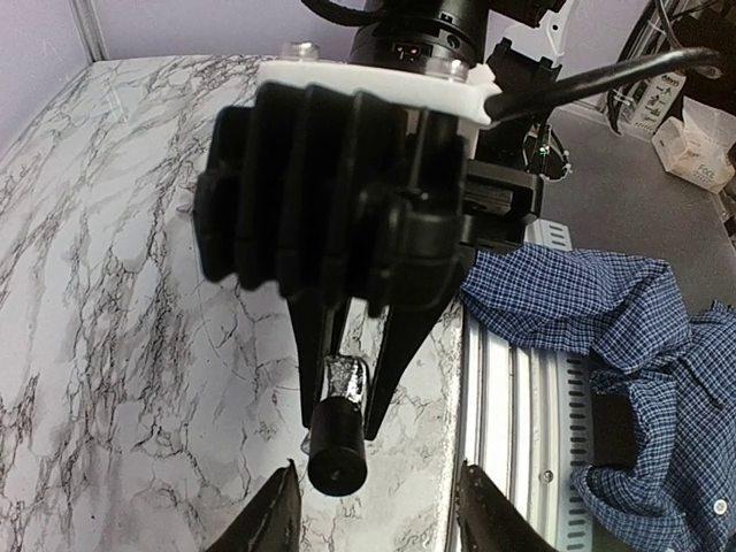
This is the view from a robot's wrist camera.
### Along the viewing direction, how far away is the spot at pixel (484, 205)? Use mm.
120 mm

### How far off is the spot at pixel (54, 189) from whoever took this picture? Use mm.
374 mm

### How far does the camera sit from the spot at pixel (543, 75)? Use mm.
332 mm

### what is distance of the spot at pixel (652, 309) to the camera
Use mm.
279 mm

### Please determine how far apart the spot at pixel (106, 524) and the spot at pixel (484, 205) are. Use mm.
342 mm

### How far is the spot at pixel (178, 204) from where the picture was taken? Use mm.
375 mm

